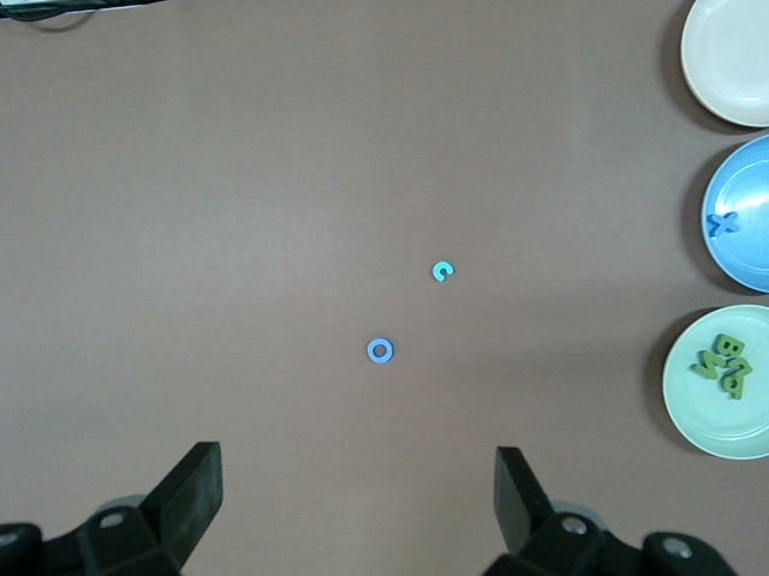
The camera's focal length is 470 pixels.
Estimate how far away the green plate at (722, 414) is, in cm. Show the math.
Real size ≈ 18.4 cm
Opposite edges: (715, 311), (715, 454)
Size in the image = 454 − 311 = 143 px
Distance from the camera = focal length × real size / size in the image = 470 × 18.4 / 143 = 60.5 cm
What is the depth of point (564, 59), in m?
0.59
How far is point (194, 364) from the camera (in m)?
0.63
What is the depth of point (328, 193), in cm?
60.9
